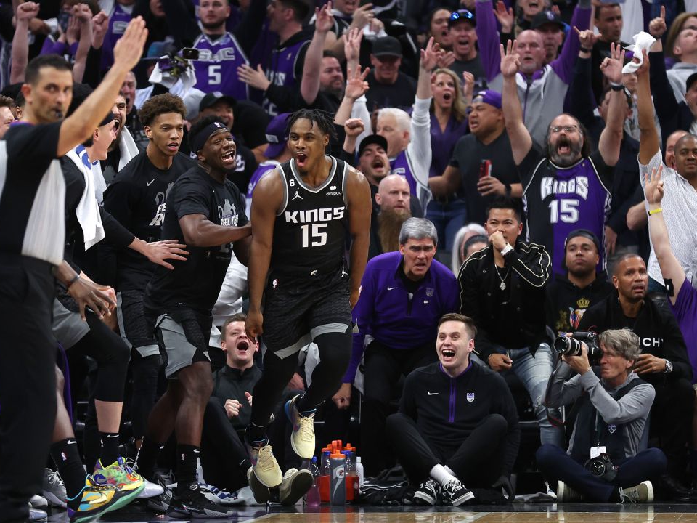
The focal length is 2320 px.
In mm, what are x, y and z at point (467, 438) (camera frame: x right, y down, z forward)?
(857, 1269, 16668)

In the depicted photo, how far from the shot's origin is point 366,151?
21.1 metres

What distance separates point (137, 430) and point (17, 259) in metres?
5.76

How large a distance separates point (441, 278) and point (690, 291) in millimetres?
1970

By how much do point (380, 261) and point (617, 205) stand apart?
331cm

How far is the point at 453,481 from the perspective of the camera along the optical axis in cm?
1611

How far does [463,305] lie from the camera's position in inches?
728

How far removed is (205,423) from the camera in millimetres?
17100

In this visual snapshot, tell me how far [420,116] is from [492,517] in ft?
25.5

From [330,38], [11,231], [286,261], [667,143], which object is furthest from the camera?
[330,38]

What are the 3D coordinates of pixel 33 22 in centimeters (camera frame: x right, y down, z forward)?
(-347, -263, 2563)

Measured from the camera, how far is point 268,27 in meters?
25.9

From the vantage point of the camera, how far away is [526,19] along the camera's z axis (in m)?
24.7

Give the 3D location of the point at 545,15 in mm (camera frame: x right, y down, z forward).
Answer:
(2017, -2514, 23755)

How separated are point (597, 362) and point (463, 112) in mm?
5929

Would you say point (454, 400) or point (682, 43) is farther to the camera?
point (682, 43)

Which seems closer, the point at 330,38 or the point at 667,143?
the point at 667,143

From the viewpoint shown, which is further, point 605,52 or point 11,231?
point 605,52

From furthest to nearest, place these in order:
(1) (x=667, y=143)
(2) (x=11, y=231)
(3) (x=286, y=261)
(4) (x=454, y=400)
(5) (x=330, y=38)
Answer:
(5) (x=330, y=38)
(1) (x=667, y=143)
(4) (x=454, y=400)
(3) (x=286, y=261)
(2) (x=11, y=231)

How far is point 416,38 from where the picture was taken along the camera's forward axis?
26.7 metres

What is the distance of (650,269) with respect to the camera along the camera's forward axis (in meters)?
19.8

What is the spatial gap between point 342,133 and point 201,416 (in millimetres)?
6227

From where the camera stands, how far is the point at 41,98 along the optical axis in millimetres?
10609
